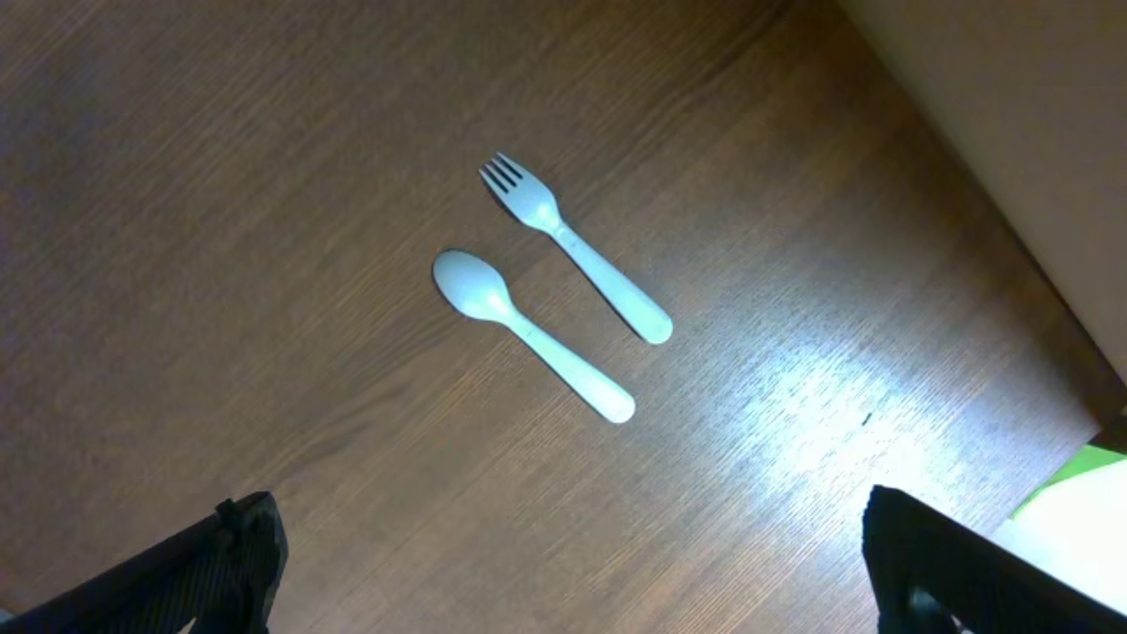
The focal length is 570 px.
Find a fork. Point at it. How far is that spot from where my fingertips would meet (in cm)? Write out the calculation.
Where the fingertips would meet: pixel (557, 525), depth ≈ 9.5 cm
Fork: pixel (518, 187), depth ≈ 35.1 cm
Ahead = object depth - fingertip depth = 35.1 - 9.5 = 25.6 cm
Right of the fingertips ≈ -2.4 cm
Down from the fingertips ≈ -11.3 cm
Straight-line distance = sqrt(ahead^2 + right^2 + down^2) = sqrt(25.6^2 + (-2.4)^2 + (-11.3)^2) = 28.1 cm
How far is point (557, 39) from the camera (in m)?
0.352
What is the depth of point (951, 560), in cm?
7.3
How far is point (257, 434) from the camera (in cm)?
35.6
